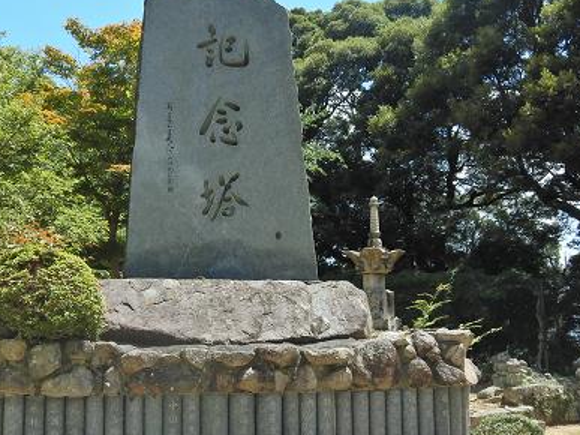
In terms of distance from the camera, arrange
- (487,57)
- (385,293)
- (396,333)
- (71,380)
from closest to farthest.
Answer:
(71,380) → (396,333) → (385,293) → (487,57)

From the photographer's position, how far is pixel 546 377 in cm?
1826

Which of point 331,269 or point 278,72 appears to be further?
point 331,269

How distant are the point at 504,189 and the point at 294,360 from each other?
24063 mm

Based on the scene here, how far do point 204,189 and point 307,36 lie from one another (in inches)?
986

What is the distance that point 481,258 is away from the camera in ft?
94.9

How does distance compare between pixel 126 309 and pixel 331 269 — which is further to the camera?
pixel 331 269

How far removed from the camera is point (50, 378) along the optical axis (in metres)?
5.19

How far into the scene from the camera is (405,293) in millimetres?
25523

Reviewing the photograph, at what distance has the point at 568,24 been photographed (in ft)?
76.7

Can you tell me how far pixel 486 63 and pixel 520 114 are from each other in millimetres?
2779

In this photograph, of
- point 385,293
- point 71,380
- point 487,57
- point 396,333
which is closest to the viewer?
point 71,380

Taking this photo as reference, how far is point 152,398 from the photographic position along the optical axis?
17.9 feet

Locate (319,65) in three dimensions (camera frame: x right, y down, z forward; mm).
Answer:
(1158, -5968, 28799)

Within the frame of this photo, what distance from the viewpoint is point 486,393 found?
1875 centimetres

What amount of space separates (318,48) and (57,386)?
25.6m

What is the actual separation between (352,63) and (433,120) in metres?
4.72

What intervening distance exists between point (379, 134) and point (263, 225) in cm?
2085

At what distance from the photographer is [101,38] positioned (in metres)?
23.1

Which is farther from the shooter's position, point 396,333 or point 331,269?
point 331,269

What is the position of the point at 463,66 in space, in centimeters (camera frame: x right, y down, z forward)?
(597, -515, 2534)

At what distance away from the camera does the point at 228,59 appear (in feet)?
23.6

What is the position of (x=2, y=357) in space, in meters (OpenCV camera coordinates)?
(-2.16, 1.05, 5.19)
